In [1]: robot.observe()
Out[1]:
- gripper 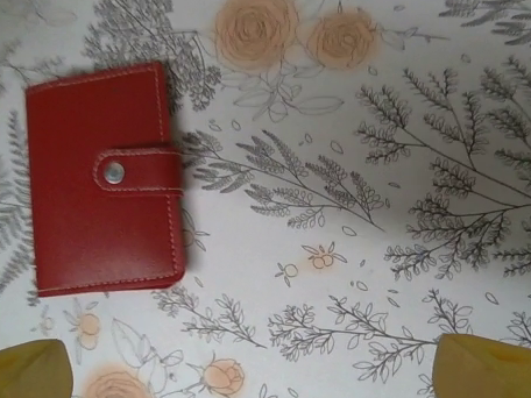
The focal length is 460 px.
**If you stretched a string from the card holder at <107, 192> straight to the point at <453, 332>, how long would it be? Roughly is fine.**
roughly 160mm

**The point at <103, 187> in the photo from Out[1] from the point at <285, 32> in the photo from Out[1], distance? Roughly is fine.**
roughly 110mm

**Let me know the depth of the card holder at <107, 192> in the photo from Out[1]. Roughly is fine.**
roughly 207mm

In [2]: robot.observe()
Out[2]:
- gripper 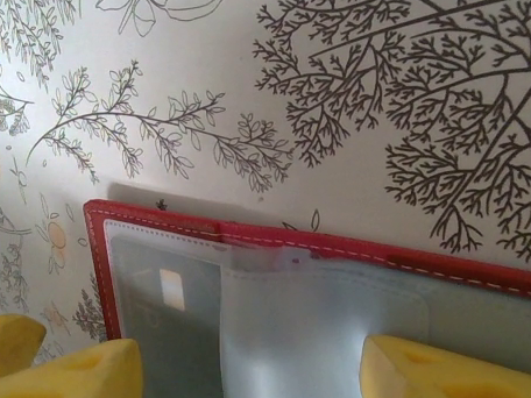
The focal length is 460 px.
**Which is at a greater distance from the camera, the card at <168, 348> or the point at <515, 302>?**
the card at <168, 348>

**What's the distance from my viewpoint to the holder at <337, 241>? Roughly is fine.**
roughly 98mm

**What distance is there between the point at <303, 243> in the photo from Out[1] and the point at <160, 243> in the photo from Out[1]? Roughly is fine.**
roughly 64mm

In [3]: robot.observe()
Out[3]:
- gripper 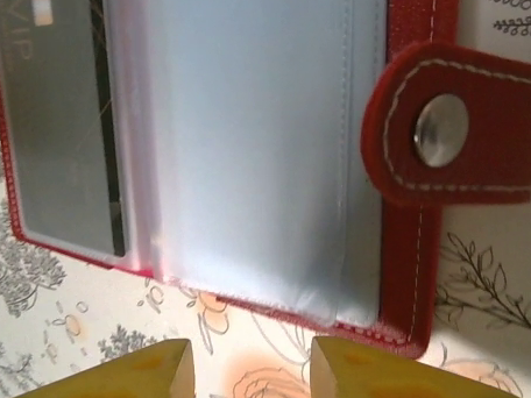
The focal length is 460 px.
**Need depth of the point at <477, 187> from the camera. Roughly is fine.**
roughly 69mm

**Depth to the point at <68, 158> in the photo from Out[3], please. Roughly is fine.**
roughly 141mm

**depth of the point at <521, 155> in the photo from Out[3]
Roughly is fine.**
roughly 72mm

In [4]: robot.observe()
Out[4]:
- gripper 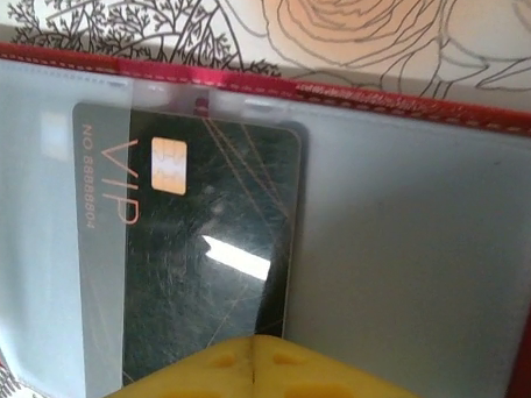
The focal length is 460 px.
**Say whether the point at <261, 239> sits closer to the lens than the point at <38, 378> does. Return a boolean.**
true

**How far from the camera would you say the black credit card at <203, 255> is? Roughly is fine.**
roughly 100mm

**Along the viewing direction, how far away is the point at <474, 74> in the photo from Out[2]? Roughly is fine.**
roughly 75mm

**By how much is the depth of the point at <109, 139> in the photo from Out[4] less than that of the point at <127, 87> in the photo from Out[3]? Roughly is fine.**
20mm

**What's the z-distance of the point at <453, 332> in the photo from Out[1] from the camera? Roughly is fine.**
roughly 186mm

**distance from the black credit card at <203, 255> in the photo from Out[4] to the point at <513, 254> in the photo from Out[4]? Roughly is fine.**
roughly 59mm

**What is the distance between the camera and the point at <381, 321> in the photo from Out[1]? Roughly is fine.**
roughly 193mm

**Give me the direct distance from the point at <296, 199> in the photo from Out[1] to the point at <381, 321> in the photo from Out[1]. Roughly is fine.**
roughly 63mm

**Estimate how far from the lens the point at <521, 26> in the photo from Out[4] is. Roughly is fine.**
roughly 72mm

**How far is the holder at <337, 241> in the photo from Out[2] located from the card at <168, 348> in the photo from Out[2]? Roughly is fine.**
roughly 74mm

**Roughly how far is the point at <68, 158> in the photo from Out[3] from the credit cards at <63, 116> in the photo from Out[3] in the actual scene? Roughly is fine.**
roughly 14mm

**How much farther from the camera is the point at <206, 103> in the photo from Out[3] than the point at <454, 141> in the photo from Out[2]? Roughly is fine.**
33mm

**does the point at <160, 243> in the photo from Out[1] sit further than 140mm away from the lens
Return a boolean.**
true

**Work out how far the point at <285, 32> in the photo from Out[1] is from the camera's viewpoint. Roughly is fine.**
roughly 209mm

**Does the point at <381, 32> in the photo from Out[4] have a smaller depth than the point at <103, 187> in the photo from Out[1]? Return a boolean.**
true

